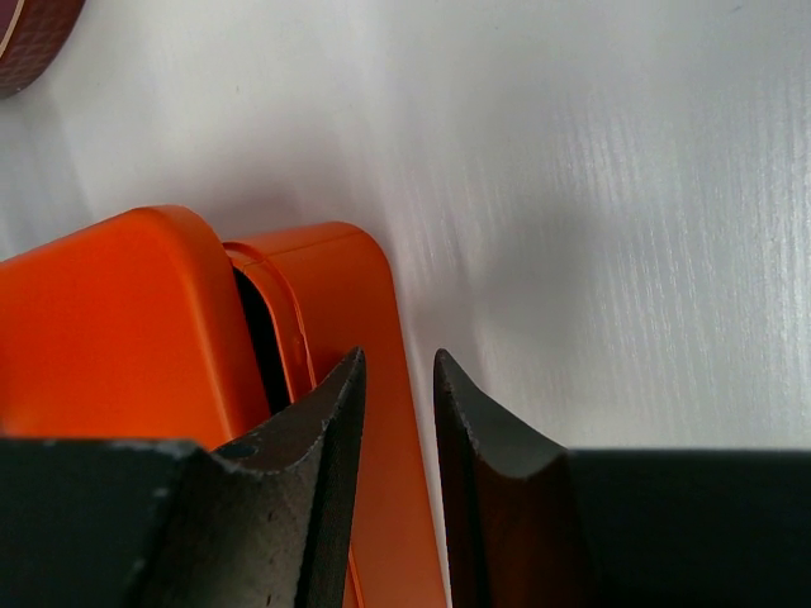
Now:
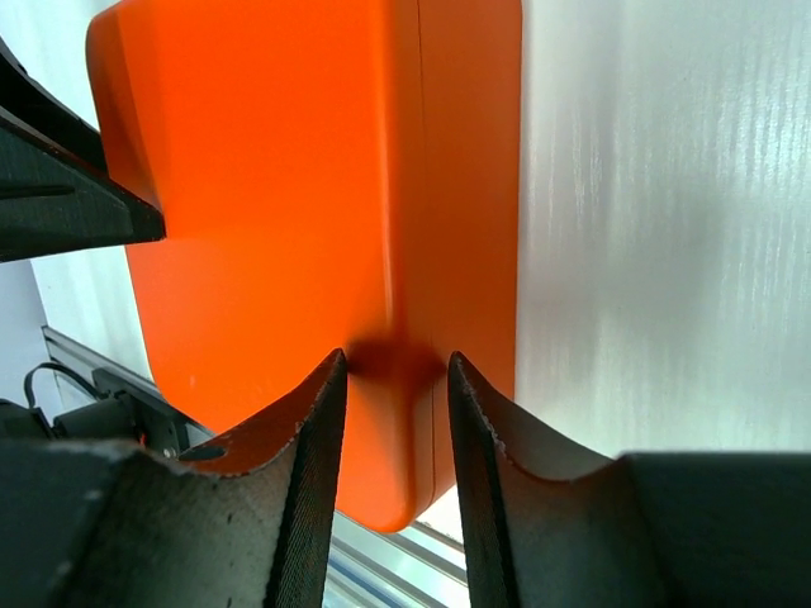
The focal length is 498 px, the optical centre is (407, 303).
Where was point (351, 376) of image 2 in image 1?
on the gripper
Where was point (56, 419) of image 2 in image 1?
out of view
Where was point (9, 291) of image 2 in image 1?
out of view
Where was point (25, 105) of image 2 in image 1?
out of view
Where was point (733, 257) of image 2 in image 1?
hidden
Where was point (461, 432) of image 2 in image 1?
on the gripper
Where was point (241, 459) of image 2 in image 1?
on the gripper
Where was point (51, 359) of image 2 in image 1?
out of view
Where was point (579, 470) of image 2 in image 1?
on the gripper
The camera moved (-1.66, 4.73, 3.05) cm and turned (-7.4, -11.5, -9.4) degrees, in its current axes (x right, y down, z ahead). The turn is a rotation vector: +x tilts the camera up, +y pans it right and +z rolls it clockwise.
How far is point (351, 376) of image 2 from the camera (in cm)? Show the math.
In image 1: it moves with the camera, so can't triangulate
Estimated depth ≈ 14.4 cm
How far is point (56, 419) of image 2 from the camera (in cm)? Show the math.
In image 1: out of view, so can't triangulate
Estimated depth ≈ 43.5 cm
